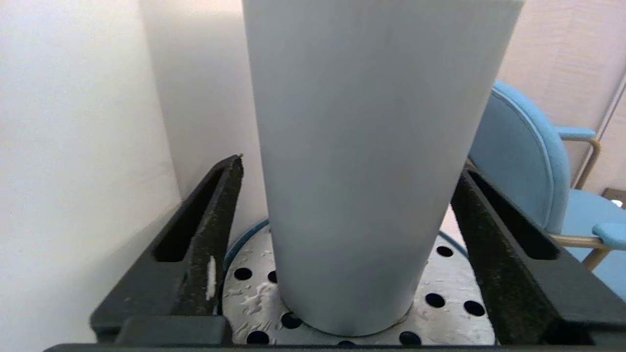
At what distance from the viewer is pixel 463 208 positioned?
106 mm

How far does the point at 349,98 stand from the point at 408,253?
2.28 inches

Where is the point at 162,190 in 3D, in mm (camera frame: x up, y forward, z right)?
(-3, 102, -48)

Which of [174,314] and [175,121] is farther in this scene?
[175,121]

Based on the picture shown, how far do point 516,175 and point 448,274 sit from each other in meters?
0.52

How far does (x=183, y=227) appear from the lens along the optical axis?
0.305 ft

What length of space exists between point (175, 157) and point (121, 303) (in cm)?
5.2

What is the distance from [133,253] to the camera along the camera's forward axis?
10.0 centimetres

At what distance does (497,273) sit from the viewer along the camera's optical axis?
0.275 ft

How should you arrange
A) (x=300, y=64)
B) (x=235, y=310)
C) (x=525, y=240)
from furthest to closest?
(x=235, y=310) → (x=525, y=240) → (x=300, y=64)

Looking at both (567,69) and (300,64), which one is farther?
(567,69)

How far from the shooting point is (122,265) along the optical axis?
0.321ft

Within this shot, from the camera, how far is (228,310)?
0.13 meters

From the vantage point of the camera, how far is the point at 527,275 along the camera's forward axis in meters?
0.07

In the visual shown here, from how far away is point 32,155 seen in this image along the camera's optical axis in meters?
0.07

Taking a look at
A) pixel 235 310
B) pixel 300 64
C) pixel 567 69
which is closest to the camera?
pixel 300 64

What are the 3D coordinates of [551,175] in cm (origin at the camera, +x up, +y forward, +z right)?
(0.9, 49.5, 37.2)

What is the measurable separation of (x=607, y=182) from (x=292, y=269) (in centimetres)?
136.0

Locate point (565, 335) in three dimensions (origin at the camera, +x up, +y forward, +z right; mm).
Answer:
(-30, 63, 50)

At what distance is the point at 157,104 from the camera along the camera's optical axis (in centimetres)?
9.2

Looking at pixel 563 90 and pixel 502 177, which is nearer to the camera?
pixel 502 177

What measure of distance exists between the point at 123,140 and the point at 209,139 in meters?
0.04
